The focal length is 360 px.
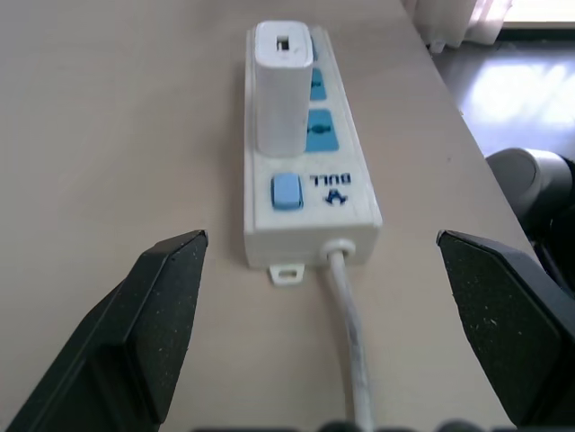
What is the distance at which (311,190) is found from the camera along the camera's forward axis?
6.05 inches

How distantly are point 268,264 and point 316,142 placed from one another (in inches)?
2.47

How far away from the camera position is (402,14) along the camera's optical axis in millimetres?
348

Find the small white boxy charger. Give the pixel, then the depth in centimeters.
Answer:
(284,86), 13.6 centimeters

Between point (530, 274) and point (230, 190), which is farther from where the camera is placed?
point (230, 190)

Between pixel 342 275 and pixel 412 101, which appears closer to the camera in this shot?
pixel 342 275

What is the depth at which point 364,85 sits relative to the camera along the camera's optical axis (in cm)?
27.2

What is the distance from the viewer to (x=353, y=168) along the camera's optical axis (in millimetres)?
162

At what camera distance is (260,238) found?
14.7cm

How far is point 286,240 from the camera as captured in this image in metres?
0.15

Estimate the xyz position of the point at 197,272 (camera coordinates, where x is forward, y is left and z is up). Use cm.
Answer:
(9.3, 2.4, -1.5)

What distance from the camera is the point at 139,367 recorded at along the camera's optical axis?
6.1cm

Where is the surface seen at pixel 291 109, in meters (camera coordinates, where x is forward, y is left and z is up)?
(0.145, -0.002, 0.044)

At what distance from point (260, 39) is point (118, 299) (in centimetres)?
11.6

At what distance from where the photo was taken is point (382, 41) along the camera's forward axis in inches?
12.38

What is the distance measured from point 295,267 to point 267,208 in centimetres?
3.6

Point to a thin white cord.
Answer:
(356, 349)

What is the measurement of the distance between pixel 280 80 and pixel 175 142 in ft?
0.36

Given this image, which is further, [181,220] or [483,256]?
[181,220]
